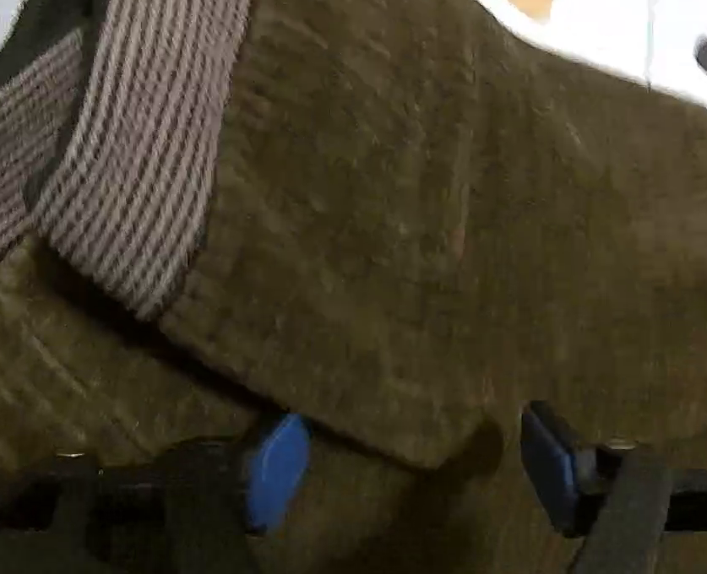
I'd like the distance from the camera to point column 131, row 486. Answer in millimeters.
Maybe 89mm.

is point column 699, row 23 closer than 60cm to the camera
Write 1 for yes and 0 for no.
1

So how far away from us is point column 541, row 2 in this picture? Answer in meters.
I'd estimate 0.297m.

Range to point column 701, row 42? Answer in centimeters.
The depth is 35.8cm.

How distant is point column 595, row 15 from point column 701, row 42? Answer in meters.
Straight line: 0.108m.

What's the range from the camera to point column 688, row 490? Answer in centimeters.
That's 8.5cm.

